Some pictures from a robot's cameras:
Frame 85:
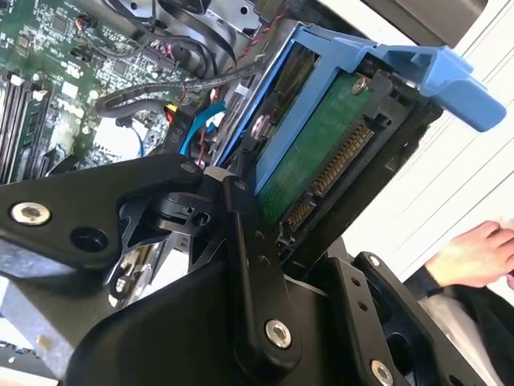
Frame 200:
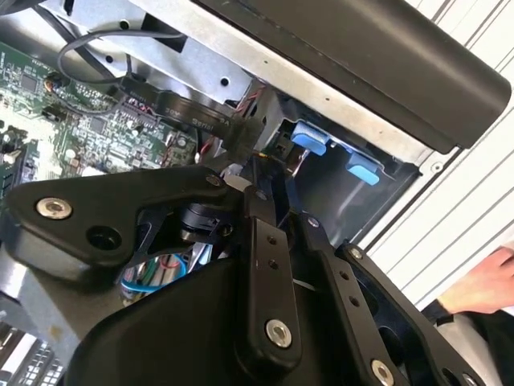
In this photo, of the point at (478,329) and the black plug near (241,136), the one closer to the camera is the black plug near (241,136).
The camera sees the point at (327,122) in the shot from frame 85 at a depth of eleven centimetres.
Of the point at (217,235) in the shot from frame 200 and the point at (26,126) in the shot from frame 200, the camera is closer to the point at (217,235) in the shot from frame 200.
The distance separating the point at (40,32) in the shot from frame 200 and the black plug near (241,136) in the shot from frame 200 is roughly twenty-six centimetres.
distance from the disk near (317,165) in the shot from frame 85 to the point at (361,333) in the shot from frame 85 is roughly five centimetres
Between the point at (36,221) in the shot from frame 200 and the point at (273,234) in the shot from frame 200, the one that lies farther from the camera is the point at (273,234) in the shot from frame 200.
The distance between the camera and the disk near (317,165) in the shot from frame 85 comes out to ten centimetres.
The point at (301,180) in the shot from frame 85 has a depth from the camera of eleven centimetres.
